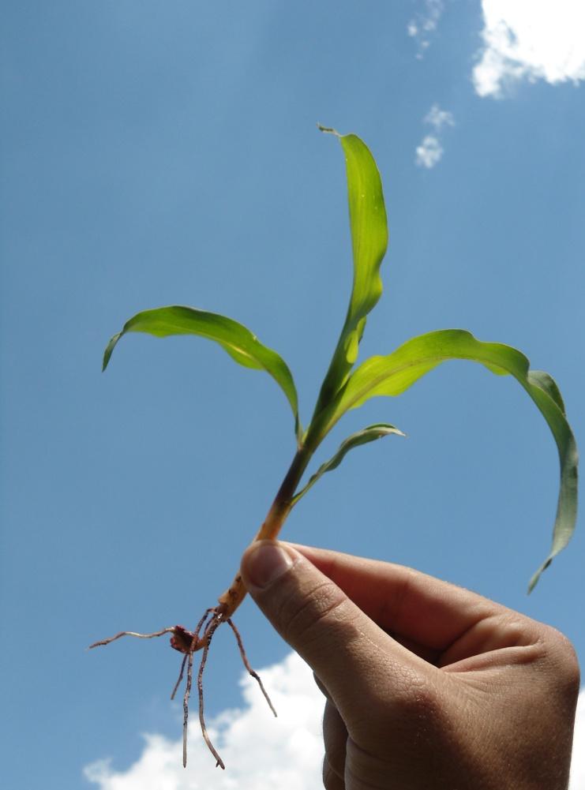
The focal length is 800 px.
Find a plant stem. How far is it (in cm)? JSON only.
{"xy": [268, 527], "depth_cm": 24.1}
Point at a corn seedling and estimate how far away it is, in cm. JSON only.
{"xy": [347, 398], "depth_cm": 25.2}
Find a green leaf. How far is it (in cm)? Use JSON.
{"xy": [362, 256], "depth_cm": 23.7}
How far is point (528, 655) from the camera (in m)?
0.230
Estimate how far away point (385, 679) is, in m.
0.201
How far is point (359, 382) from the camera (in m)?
0.250
